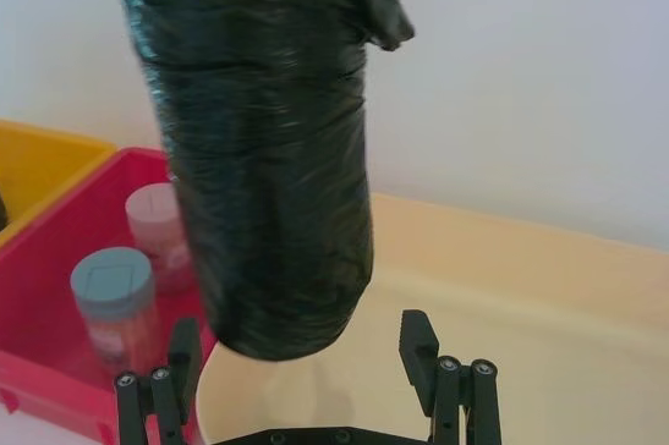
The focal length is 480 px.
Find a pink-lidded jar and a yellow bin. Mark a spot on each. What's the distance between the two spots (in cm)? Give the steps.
Pink-lidded jar: at (151, 207), depth ≈ 35.6 cm
Yellow bin: at (37, 164), depth ≈ 48.3 cm
Offset across the image ≈ 15.7 cm
Depth offset = 48.3 - 35.6 = 12.7 cm
Distance = √(offset across the image² + depth offset²) = √(15.7² + 12.7²) = 20.2 cm
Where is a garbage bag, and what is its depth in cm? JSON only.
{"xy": [255, 18], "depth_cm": 8.1}
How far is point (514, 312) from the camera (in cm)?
38.3
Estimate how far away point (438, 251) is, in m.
0.393
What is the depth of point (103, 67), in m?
0.478
